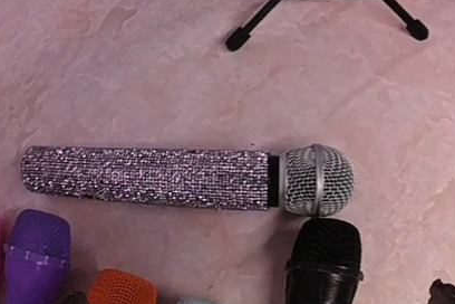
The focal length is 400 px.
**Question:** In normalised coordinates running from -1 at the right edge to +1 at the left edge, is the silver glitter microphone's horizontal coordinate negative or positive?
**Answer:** negative

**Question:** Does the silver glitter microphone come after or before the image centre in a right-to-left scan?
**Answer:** before

